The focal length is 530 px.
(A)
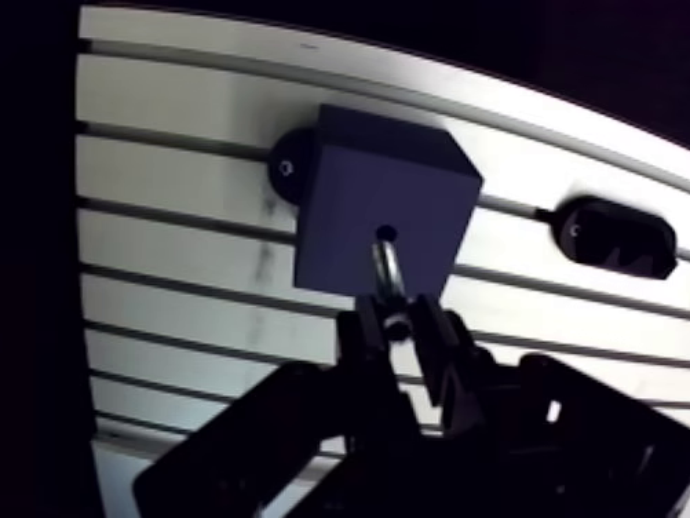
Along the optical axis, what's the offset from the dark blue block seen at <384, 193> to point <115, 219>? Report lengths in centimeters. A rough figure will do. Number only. 8
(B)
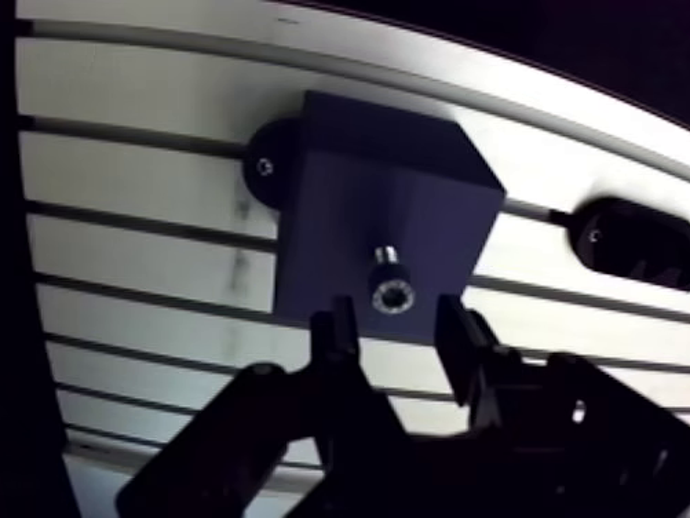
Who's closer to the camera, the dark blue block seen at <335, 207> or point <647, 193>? dark blue block seen at <335, 207>
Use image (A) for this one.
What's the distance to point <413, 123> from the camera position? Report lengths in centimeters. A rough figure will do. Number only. 29
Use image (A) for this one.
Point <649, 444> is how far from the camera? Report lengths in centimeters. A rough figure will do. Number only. 10
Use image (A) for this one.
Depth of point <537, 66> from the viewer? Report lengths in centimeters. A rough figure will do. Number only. 27
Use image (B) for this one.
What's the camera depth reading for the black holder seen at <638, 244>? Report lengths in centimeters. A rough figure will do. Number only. 26
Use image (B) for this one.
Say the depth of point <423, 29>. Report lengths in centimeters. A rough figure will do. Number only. 22
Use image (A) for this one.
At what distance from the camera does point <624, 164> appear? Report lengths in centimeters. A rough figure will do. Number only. 31
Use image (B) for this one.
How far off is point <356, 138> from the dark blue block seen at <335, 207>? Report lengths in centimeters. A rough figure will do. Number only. 3
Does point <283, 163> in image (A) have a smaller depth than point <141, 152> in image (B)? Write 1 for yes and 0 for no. 0
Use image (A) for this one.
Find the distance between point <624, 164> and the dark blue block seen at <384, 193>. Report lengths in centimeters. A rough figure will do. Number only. 19
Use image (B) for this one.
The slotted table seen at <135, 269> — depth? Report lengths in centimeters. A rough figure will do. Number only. 28
